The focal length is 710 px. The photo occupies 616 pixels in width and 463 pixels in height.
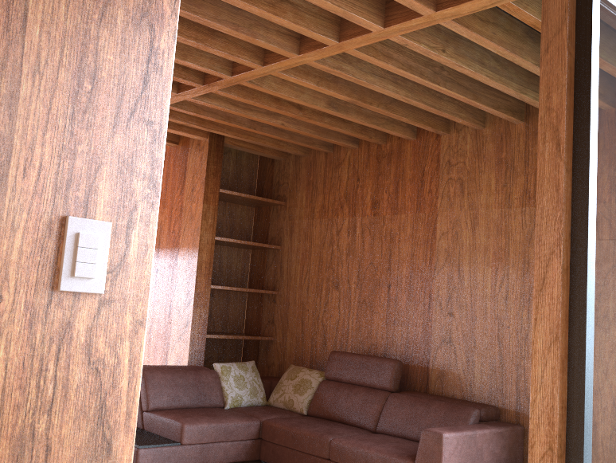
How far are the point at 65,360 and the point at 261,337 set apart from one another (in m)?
4.66

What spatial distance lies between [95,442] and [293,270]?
4.62 meters

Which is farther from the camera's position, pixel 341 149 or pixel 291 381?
pixel 341 149

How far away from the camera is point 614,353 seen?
231 cm

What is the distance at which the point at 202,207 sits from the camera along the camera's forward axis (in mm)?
5416

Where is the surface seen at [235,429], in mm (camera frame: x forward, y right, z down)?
(4516, -464, 1259)

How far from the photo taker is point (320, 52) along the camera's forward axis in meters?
3.46

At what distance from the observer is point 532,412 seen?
2.39 metres

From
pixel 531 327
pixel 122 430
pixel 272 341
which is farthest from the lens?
pixel 272 341

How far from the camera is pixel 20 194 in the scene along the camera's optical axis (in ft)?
3.68

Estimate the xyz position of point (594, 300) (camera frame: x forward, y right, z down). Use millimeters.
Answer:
(2376, 942, 225)

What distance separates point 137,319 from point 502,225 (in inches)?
140

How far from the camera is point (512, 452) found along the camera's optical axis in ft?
13.4

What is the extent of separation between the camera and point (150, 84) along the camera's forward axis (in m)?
1.29

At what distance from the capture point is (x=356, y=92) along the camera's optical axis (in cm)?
421

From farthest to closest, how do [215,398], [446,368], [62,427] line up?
1. [215,398]
2. [446,368]
3. [62,427]

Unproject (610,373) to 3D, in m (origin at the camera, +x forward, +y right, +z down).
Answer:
(2.31, 0.96, 0.45)

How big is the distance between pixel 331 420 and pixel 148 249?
375cm

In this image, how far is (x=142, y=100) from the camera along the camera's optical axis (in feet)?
4.20

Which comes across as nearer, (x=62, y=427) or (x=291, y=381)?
(x=62, y=427)

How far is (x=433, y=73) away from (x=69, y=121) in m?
2.92

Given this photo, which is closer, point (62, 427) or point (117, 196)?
point (62, 427)

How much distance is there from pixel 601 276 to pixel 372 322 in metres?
2.86
